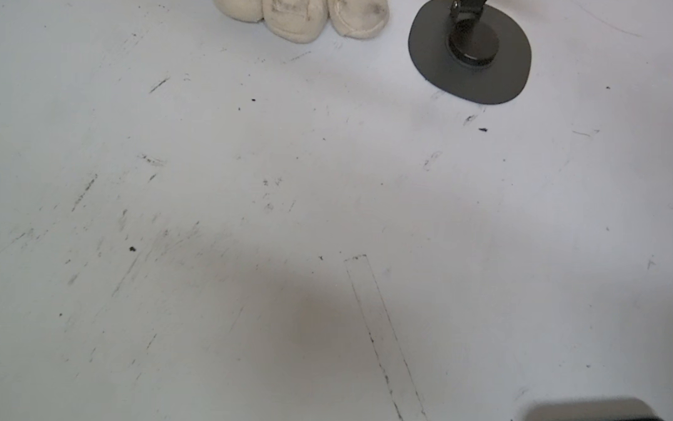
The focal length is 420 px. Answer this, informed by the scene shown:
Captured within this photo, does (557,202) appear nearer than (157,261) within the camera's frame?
No

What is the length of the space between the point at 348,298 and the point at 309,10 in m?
0.161

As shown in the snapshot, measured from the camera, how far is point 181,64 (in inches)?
9.70

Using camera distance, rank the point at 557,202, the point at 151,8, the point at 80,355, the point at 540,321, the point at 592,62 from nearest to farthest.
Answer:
the point at 80,355
the point at 540,321
the point at 557,202
the point at 151,8
the point at 592,62

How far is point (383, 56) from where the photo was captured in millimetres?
265

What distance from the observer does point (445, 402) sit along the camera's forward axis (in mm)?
190

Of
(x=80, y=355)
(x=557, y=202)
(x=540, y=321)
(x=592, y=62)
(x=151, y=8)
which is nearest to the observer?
(x=80, y=355)

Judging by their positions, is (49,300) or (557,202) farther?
(557,202)

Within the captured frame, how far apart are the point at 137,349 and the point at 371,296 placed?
108 millimetres

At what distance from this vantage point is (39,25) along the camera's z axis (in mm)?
246

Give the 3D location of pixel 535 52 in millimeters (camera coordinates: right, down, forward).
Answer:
(135, -100, 281)

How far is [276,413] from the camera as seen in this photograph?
18.2 cm

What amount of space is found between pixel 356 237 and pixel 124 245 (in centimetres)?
11.3

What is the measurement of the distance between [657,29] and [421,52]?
0.620 ft

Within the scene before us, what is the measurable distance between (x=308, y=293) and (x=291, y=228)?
0.033m

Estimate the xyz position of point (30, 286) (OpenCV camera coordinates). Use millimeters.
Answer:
(-137, 32, 192)

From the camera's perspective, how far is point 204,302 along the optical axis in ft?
0.646

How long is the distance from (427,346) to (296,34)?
0.595 feet

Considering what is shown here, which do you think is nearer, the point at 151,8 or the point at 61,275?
the point at 61,275

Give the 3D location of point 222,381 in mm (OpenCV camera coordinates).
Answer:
(-50, 71, 185)

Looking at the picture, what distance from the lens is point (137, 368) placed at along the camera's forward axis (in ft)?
0.602

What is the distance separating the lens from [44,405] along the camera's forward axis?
0.175 meters

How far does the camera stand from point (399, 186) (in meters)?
0.231
